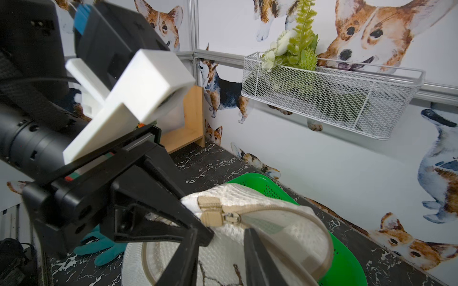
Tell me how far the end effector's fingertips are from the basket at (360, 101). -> The fingertips are 16.0 inches from the basket at (360, 101).
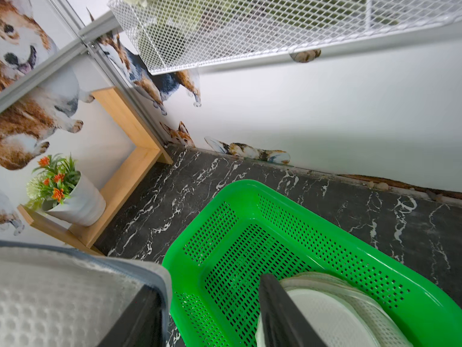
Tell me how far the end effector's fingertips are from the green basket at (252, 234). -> The fingertips are 15.0 inches from the green basket.
